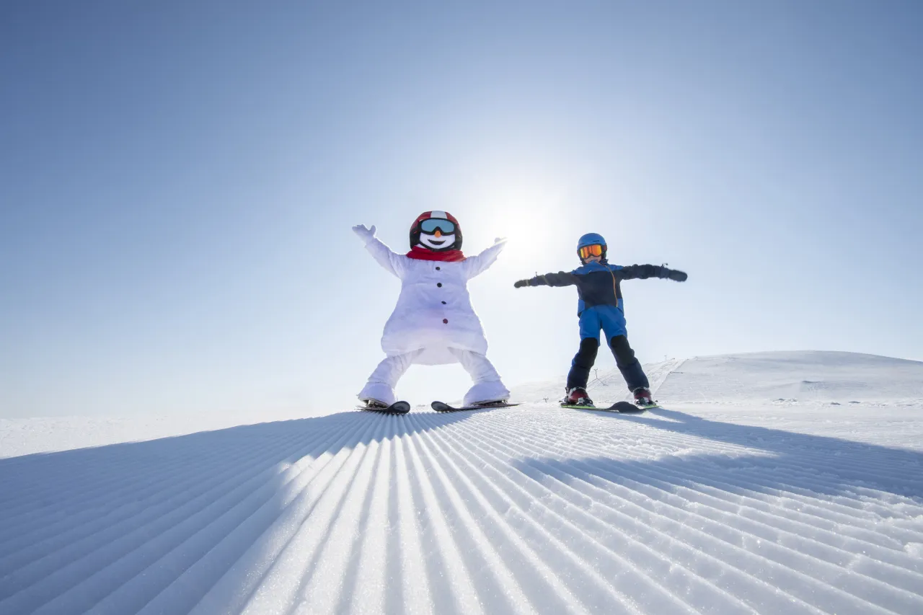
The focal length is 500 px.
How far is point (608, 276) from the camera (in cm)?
405.8
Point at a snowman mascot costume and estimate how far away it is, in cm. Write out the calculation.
Location: (432, 309)
Edge pixels: (428, 211), (465, 404)
Size in pixels = √((465 - 428)² + (404 - 211)²) = 197 px
Real size ≈ 163.9 cm
Depth = focal length · real size / size in pixels = 500 · 163.9 / 197 = 416.0 cm
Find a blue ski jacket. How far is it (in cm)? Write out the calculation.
Location: (599, 282)
Edge pixels: (527, 285), (669, 275)
Size in pixels = √((669 - 527)² + (285 - 275)²) = 142 px
Real size ≈ 116.1 cm
Depth = focal length · real size / size in pixels = 500 · 116.1 / 142 = 408.8 cm
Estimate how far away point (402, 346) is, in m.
4.08
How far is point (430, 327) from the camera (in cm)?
405.8
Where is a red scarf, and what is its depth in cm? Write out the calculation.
Location: (435, 255)
Edge pixels: (407, 252), (464, 257)
Size in pixels = √((464 - 407)² + (257 - 252)²) = 57 px
Real size ≈ 50.3 cm
Depth = focal length · real size / size in pixels = 500 · 50.3 / 57 = 441.2 cm
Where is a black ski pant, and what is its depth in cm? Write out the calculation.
Location: (620, 361)
Edge pixels: (571, 361), (639, 365)
Size in pixels = √((639 - 571)² + (365 - 361)²) = 68 px
Real size ≈ 52.3 cm
Depth = focal length · real size / size in pixels = 500 · 52.3 / 68 = 384.6 cm
